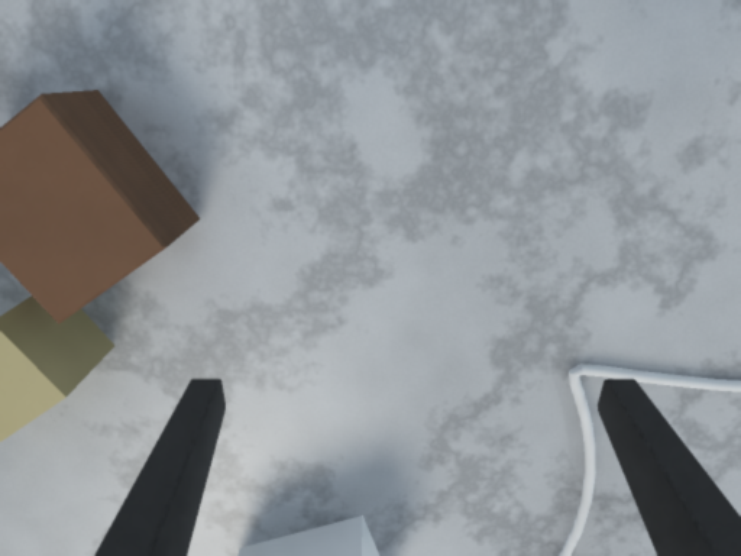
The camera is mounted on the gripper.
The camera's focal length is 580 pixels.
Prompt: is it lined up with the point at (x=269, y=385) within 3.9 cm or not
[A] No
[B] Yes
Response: [A]

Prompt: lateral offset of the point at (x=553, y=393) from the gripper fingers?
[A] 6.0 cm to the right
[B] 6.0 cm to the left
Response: [A]

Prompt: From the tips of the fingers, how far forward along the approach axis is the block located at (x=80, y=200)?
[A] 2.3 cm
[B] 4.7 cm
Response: [B]

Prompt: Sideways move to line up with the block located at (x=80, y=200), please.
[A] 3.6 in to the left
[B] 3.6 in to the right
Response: [A]

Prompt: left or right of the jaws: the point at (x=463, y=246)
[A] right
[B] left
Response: [A]

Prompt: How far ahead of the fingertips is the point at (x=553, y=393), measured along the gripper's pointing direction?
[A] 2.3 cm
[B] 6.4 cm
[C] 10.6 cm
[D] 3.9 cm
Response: [B]

